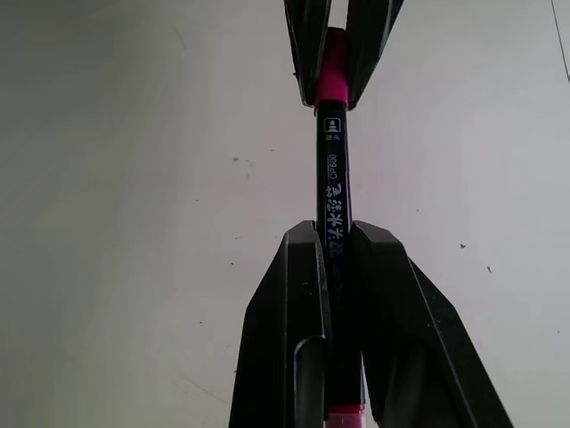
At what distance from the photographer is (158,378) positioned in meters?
0.143

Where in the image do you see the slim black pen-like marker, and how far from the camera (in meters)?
(332, 184), 0.096 meters

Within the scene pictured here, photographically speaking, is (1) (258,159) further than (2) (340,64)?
Yes

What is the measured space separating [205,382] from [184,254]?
5.6cm

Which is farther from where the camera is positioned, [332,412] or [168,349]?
[168,349]

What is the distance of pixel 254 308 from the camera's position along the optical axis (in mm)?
65

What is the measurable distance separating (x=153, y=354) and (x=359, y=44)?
0.139 metres

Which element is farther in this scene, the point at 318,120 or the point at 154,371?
the point at 154,371

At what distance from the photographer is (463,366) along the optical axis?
56 mm

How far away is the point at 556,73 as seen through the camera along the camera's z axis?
0.957ft

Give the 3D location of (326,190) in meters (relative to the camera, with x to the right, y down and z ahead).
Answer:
(0.012, -0.006, 0.096)

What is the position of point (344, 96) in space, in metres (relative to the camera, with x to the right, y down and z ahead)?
(0.019, -0.035, 0.104)

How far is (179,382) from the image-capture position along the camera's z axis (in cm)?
14.5

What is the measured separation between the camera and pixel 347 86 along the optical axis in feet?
0.349

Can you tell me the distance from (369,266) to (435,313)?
15mm

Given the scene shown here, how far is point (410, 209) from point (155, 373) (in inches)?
6.10

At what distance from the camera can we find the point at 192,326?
0.501 ft

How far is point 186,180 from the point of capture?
170mm
